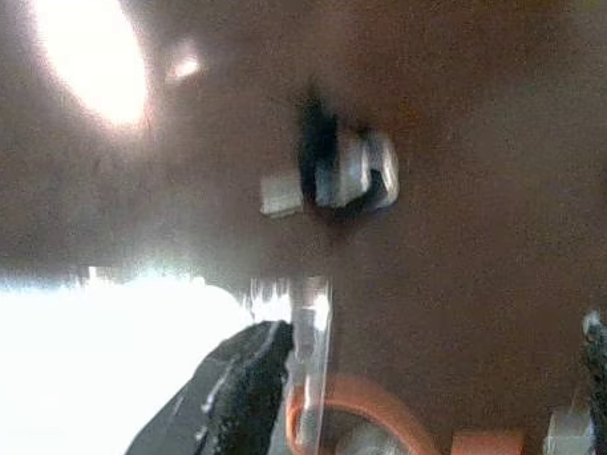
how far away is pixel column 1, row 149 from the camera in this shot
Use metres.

0.200m

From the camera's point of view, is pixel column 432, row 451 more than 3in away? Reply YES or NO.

YES

